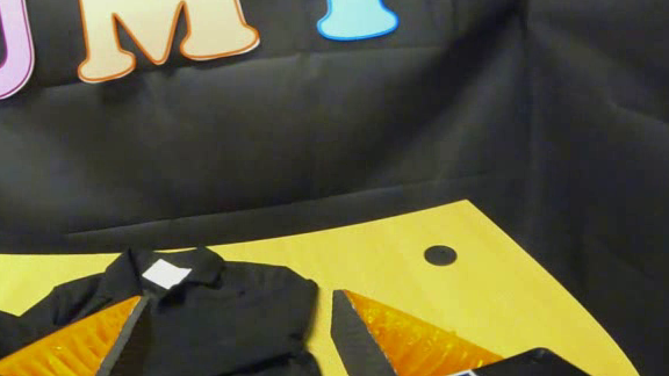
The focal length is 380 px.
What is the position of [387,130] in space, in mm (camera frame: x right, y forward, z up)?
(118, 813, 137)

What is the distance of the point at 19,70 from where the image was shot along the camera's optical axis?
20.76 inches

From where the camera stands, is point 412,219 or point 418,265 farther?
point 412,219

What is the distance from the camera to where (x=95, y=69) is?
1.908ft

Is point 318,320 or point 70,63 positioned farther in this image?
point 70,63

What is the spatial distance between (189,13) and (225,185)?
399 mm

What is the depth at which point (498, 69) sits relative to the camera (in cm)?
84.6

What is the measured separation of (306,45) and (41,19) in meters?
0.53

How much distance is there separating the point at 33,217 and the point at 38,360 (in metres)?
0.84

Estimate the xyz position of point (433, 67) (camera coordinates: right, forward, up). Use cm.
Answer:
(22.9, 77.9, 28.5)

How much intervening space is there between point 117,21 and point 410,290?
717 mm

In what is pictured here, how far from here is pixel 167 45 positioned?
1.991 feet

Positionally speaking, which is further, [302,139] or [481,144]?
[481,144]

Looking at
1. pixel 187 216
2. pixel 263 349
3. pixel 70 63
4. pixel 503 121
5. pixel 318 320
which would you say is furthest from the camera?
pixel 503 121

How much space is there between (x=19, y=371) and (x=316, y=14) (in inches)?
29.04

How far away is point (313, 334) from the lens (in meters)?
0.45

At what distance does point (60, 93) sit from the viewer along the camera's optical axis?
1.914 ft

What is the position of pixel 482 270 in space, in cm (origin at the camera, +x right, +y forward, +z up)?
(23.3, 54.4, -14.0)

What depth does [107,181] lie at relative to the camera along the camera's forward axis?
693mm

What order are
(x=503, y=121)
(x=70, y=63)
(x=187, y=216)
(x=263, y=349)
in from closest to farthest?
1. (x=263, y=349)
2. (x=70, y=63)
3. (x=187, y=216)
4. (x=503, y=121)

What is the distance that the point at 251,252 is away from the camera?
2.025ft

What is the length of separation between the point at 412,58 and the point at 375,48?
0.09 meters

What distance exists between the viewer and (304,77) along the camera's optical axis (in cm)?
70.7
